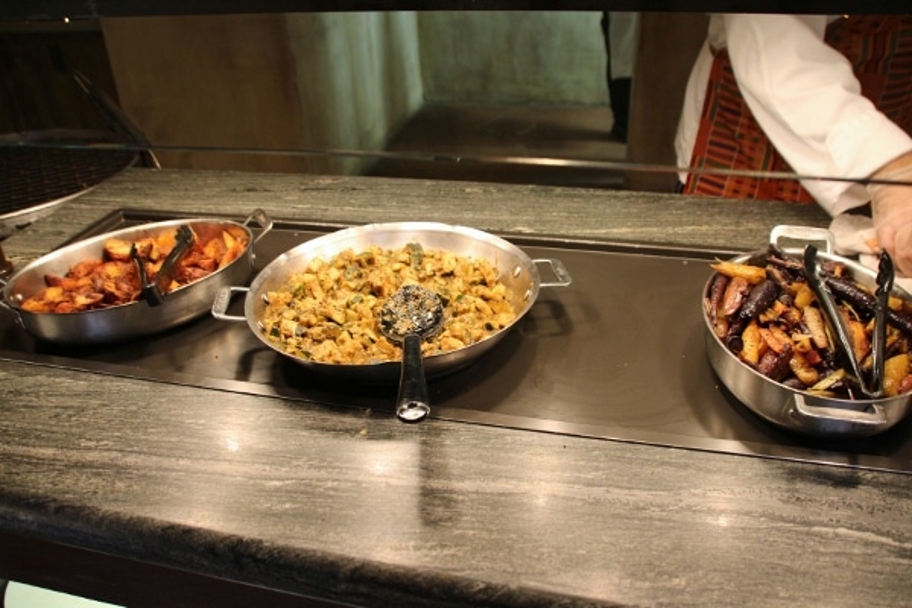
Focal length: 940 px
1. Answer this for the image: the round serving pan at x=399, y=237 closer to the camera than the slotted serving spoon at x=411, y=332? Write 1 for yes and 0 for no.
0
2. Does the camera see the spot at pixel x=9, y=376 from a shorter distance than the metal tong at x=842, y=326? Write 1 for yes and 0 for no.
0
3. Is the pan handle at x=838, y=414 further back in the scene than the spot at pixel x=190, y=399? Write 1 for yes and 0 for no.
0
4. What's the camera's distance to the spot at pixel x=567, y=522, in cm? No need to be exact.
107 centimeters
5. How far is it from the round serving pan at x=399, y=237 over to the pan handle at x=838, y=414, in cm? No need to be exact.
72 centimeters
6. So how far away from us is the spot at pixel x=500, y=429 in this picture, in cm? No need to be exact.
118 centimeters
